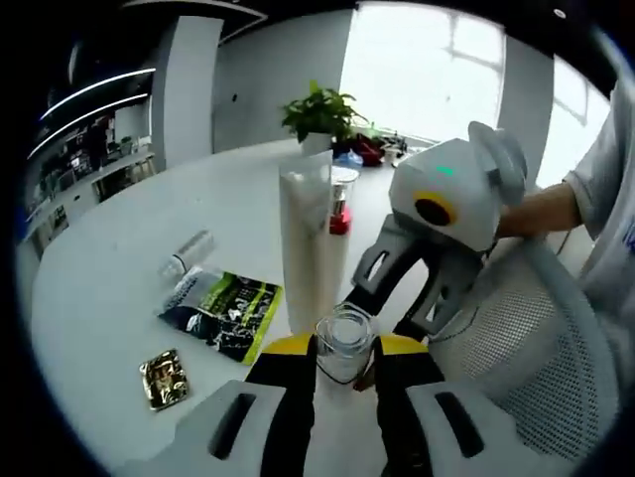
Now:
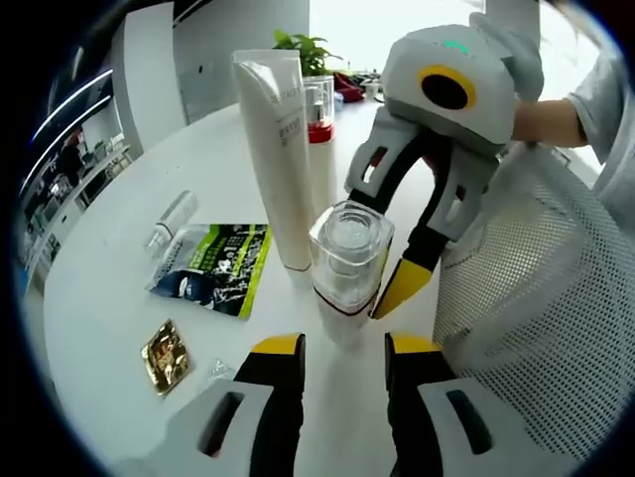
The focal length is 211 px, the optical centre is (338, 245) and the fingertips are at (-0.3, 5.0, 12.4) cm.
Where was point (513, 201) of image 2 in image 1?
[503, 286]
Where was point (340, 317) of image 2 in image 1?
[333, 384]
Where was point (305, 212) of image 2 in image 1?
[317, 292]
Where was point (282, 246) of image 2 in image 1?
[293, 318]
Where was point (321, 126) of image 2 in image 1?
[342, 220]
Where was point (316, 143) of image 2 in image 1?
[335, 234]
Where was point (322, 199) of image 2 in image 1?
[334, 279]
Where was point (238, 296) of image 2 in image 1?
[243, 346]
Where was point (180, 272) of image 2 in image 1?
[189, 309]
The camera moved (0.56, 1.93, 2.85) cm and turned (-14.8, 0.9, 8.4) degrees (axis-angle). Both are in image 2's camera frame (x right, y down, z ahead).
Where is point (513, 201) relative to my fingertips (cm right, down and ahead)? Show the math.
Same point in image 1: (503, 286)
Lens distortion: too large to triangulate
Depth ~ 16.0 cm
Right of the camera ~ 18.2 cm
Down from the camera ~ -4.6 cm
From the fingertips = (right, down, depth) - fingertips = (18.2, -4.6, 16.0) - (-0.3, 5.0, 12.4) = (18.5, -9.6, 3.6) cm
If I closed now, would that point be between the fingertips? no
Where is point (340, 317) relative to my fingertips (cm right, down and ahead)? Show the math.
Same point in image 1: (333, 384)
Lens distortion: too large to triangulate
Depth ~ 10.8 cm
Right of the camera ~ 0.1 cm
Down from the camera ~ 3.9 cm
From the fingertips = (right, down, depth) - fingertips = (0.1, 3.9, 10.8) - (-0.3, 5.0, 12.4) = (0.4, -1.1, -1.6) cm
If I closed now, would that point be between the fingertips? maybe
